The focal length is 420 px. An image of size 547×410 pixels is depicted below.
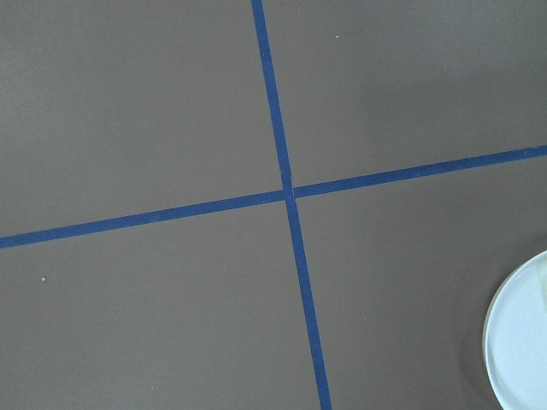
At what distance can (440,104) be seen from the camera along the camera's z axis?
0.403 m

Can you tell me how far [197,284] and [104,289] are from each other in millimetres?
86

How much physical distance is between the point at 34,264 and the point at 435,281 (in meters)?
0.374

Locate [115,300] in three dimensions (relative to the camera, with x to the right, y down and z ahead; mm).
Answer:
(-180, 88, 385)

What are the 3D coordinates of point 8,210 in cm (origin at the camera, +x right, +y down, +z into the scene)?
(-28.2, 0.5, 38.8)

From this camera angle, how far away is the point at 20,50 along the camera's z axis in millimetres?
398

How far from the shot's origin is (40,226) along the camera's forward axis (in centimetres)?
38.7

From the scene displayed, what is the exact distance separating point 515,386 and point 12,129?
20.86 inches

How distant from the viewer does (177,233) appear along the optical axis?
0.390 meters

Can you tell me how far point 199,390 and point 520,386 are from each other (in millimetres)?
296

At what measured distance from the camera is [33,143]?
392 millimetres

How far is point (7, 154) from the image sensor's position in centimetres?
39.1

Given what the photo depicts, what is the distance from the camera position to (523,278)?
390mm

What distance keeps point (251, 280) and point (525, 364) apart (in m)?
0.266

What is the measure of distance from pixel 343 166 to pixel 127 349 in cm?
26.1

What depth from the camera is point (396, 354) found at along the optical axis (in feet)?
1.273

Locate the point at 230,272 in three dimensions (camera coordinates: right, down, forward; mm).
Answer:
(-75, 63, 388)

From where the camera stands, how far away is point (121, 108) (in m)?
0.396
